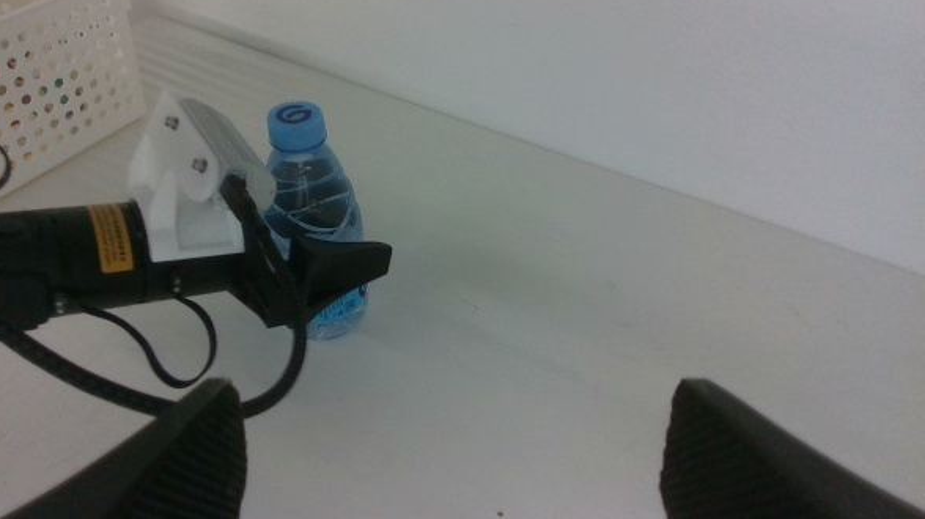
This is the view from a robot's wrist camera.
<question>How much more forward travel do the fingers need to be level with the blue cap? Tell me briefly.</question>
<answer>Around 28.2 cm to go.</answer>
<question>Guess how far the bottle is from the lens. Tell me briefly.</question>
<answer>Roughly 41.3 cm from the viewpoint.</answer>
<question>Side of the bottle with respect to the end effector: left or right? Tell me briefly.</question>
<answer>Looks like left.</answer>
